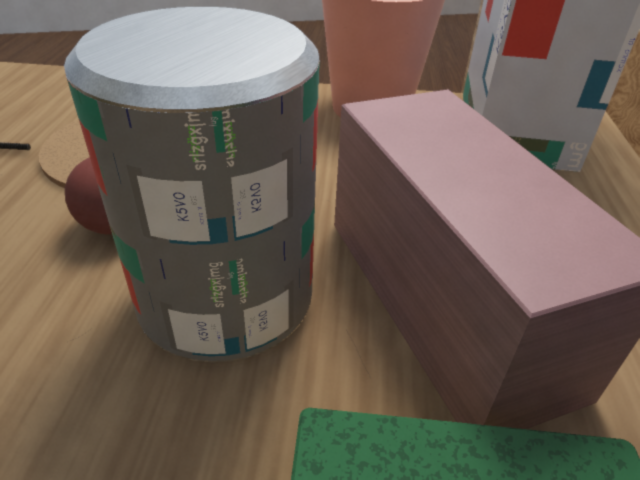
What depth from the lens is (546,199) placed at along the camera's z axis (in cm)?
17.1

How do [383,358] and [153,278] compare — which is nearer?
[153,278]

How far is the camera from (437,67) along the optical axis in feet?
8.988

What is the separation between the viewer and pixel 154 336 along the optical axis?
0.195m

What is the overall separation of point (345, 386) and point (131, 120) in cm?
11.9

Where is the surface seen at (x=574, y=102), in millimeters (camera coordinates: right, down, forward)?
(140, -76, 285)

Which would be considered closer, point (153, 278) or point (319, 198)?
point (153, 278)

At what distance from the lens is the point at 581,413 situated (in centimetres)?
18.6

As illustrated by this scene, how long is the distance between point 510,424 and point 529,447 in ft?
0.094

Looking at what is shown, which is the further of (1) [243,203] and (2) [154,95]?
(1) [243,203]

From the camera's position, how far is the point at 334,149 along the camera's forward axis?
12.74 inches

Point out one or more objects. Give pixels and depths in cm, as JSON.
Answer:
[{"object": "box", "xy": [485, 260], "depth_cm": 14.7}]

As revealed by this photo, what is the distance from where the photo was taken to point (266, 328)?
0.190m

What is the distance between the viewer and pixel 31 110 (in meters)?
0.351

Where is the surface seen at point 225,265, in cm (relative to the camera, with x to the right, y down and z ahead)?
(-3.0, 0.8, 16.3)

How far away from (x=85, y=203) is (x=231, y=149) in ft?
0.399

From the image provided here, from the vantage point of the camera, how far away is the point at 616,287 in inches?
5.51

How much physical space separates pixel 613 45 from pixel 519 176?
5.43 inches
